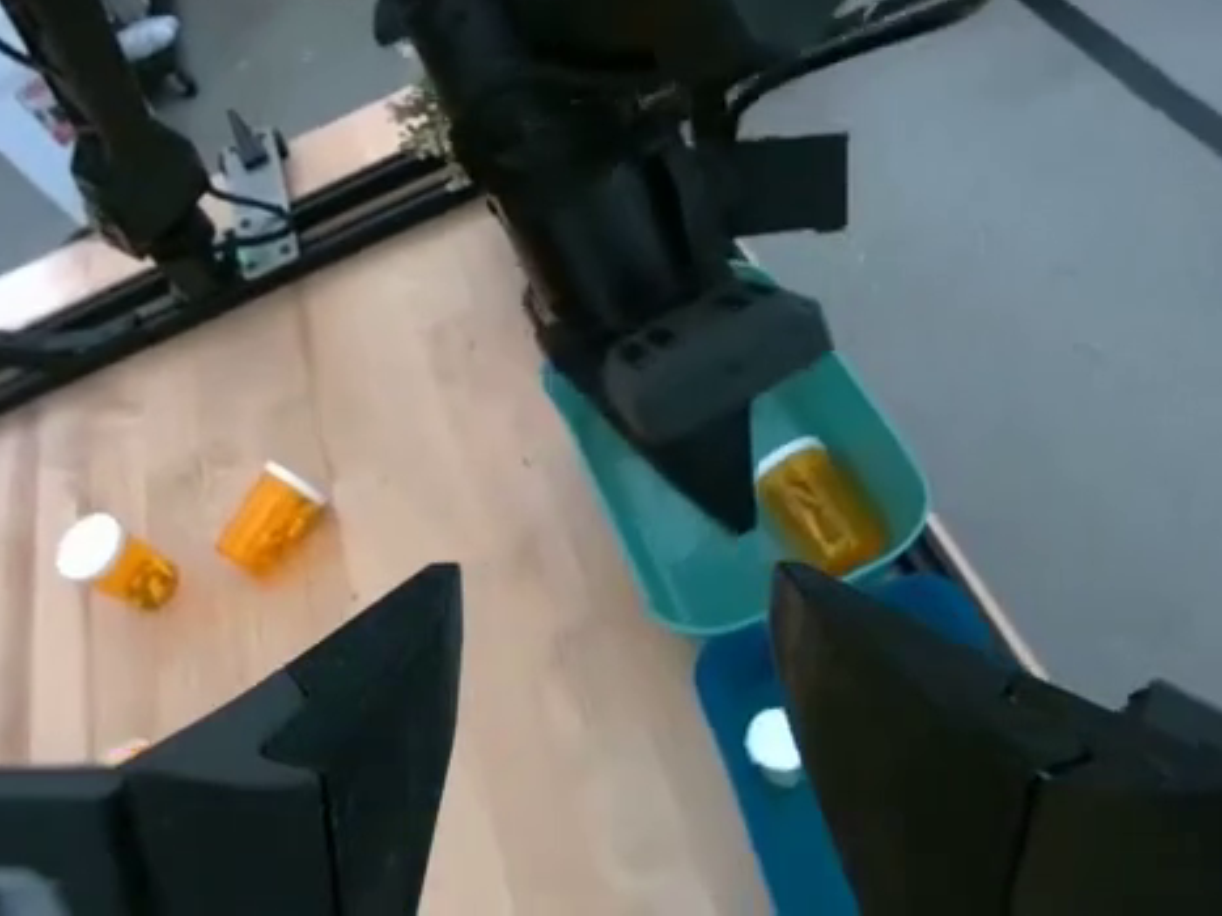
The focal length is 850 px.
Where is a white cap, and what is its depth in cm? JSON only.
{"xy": [95, 537], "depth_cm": 52.6}
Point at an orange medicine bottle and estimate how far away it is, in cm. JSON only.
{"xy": [809, 495], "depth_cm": 44.9}
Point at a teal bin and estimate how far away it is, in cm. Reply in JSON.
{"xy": [699, 566], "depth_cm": 47.8}
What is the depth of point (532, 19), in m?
0.224
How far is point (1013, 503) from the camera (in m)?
1.279
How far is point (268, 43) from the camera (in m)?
2.547
